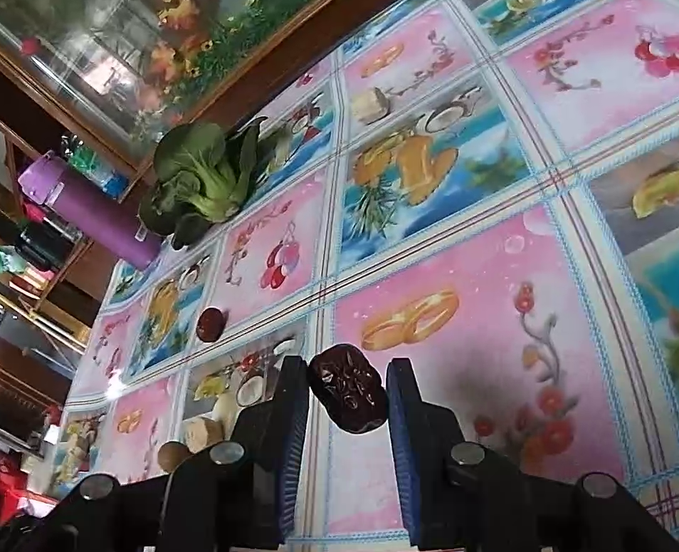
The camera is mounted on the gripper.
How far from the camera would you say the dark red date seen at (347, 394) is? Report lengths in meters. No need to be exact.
The dark red date seen at (347, 394) sits about 0.11 meters away.
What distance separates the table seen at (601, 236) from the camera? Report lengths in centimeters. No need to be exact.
15 centimeters, roughly.
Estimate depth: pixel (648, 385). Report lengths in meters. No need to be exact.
Maybe 0.11 meters.
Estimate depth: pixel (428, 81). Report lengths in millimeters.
That's 318 millimeters.
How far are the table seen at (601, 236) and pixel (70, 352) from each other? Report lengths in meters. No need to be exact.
My estimate is 2.52 meters.
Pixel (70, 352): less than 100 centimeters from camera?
No.
